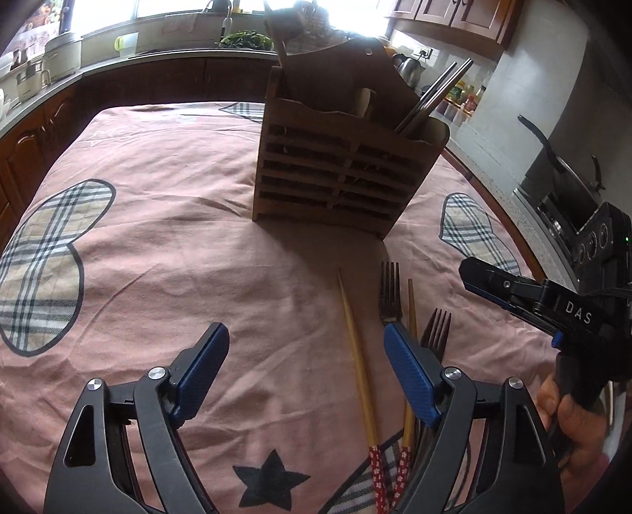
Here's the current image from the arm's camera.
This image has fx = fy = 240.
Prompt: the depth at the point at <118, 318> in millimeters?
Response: 130 millimeters

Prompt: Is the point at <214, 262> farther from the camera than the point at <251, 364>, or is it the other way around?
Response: the point at <214, 262>

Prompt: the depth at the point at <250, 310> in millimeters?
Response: 166 millimeters

